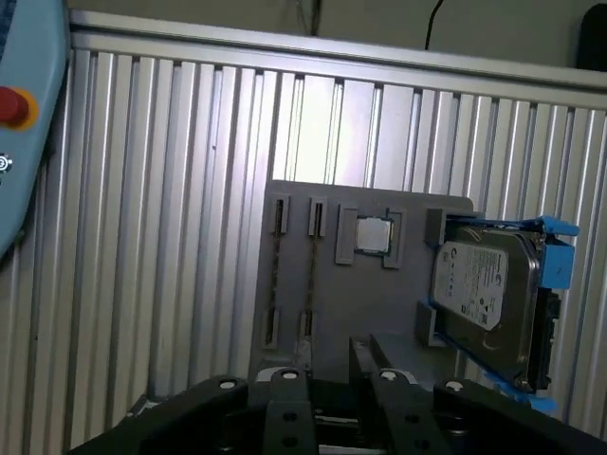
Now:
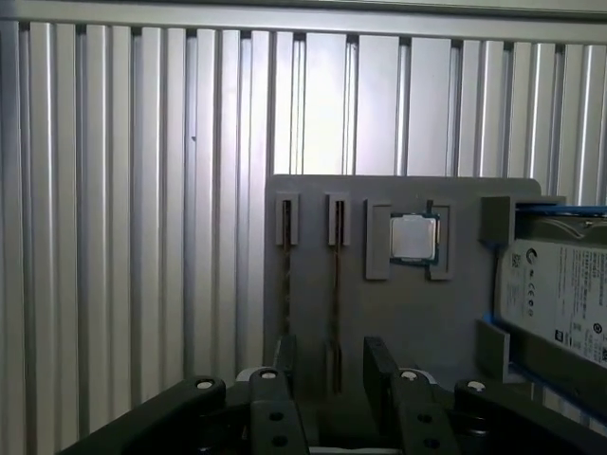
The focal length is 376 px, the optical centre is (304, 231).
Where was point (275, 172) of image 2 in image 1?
[273, 177]
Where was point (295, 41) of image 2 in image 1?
[296, 80]
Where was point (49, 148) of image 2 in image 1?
[104, 147]
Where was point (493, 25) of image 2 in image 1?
[445, 79]
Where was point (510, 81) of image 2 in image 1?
[456, 122]
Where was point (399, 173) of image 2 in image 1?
[368, 186]
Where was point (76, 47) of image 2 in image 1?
[131, 74]
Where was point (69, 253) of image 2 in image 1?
[113, 228]
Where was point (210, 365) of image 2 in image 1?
[212, 324]
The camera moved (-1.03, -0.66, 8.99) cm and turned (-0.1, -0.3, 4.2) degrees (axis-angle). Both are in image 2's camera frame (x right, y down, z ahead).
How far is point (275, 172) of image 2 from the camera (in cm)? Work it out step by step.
In image 1: (273, 177)
Lens distortion: small
With the camera's turn undone = (273, 177) rotated by (0.1, 0.3, -4.2) degrees = (271, 179)
Disparity in y = 179 - 172 = 7 px, too small to triangulate
Depth ≈ 27.8 cm
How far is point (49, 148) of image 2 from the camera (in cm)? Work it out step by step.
In image 1: (104, 147)
Lens distortion: small
With the camera's turn undone = (104, 147) rotated by (0.1, 0.3, -4.2) degrees = (101, 161)
Disparity in x = 101 - 49 = 52 px
Pixels from centre = 101 - 304 = -203 px
Depth = (focal length · move right - pixels from centre · move ahead) / disparity = (376 · (-1.03) - (-203) · 8.99) / 52 = (-387.28 - (-1824.97)) / 52 = 1437.69 / 52 = 27.6 cm
